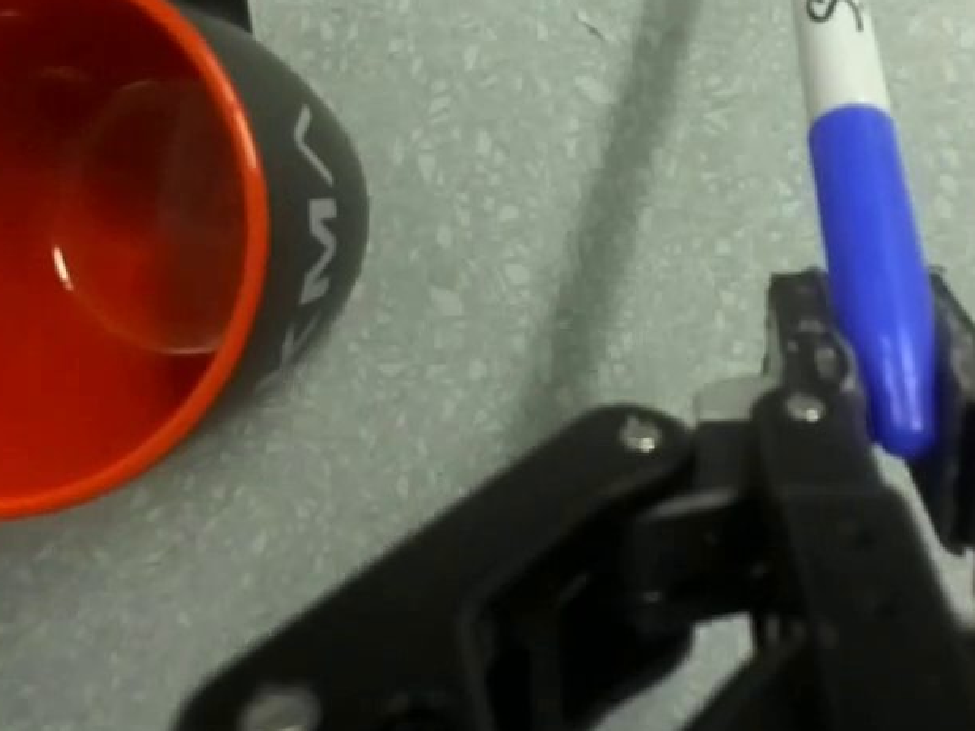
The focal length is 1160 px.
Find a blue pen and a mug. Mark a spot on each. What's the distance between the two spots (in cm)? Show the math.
Blue pen: at (850, 113), depth ≈ 16.4 cm
Mug: at (5, 223), depth ≈ 23.2 cm
Offset in the image plane ≈ 15.7 cm
Depth offset = 23.2 − 16.4 = 6.8 cm
Total distance = √(offset in the image plane² + depth offset²) = √(15.7² + 6.8²) = 17.1 cm
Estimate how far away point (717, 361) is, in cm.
25.2
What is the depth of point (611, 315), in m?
0.25
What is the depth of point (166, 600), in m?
0.26
